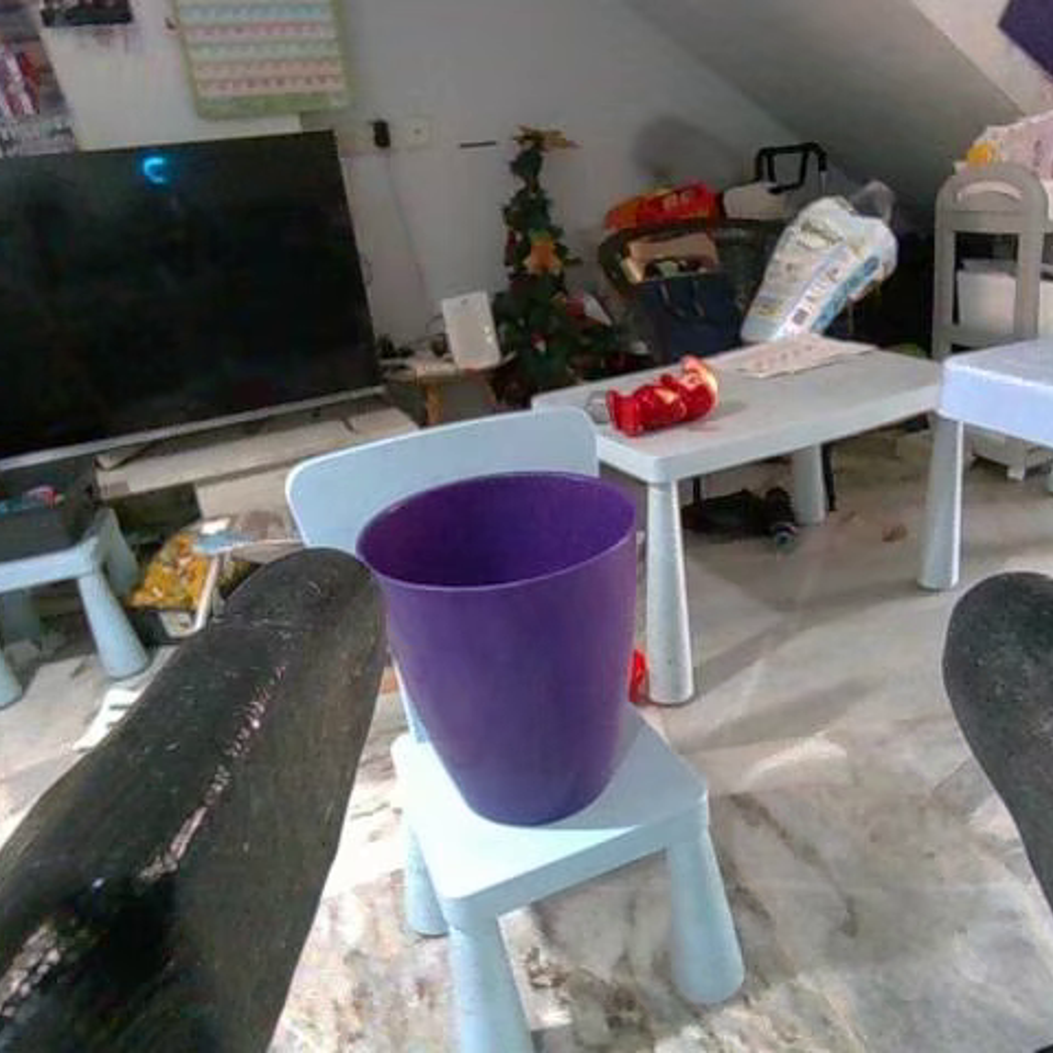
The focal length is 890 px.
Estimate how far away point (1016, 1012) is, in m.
0.956
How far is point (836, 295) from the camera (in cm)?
204.1
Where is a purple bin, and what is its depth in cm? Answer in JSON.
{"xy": [510, 696], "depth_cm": 81.4}
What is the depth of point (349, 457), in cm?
97.0
